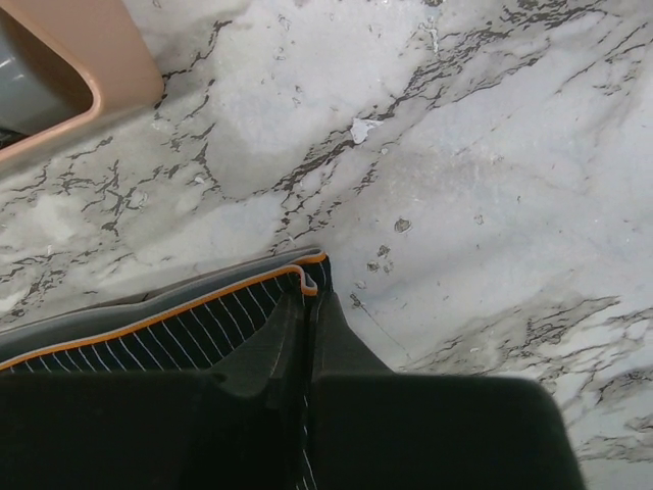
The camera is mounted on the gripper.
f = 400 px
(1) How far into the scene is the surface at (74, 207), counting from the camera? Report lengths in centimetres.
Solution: 13.6 cm
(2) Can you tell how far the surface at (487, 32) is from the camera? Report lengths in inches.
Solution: 4.7 in
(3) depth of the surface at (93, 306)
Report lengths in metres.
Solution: 0.153 m
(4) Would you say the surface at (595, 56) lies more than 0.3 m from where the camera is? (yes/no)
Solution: no
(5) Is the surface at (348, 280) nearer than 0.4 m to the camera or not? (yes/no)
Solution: yes
